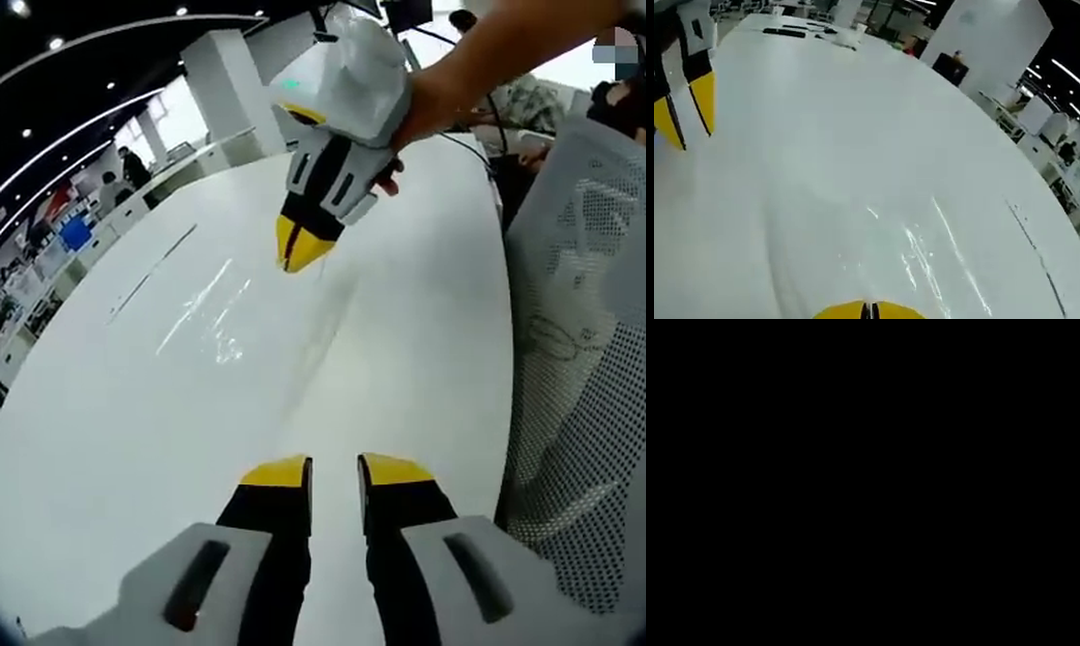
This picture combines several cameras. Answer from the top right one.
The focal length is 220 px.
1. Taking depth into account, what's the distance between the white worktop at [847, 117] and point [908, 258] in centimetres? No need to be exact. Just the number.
23
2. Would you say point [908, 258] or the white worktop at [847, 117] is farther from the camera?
white worktop at [847, 117]
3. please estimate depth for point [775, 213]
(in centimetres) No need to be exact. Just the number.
17
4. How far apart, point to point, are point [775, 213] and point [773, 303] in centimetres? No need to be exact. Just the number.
8
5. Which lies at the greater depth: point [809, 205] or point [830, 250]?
point [809, 205]
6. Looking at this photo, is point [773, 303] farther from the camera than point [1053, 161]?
No.
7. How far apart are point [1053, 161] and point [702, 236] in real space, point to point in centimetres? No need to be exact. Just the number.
242
